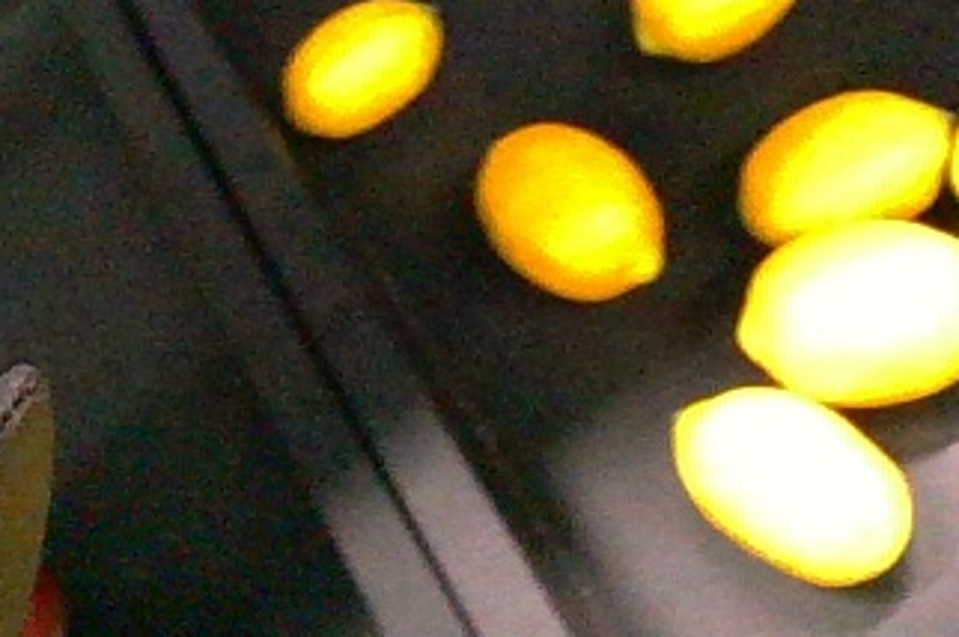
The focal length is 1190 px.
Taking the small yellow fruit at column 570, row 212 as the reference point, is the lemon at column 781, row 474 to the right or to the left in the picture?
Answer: Right
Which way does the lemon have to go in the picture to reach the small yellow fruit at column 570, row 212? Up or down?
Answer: Up
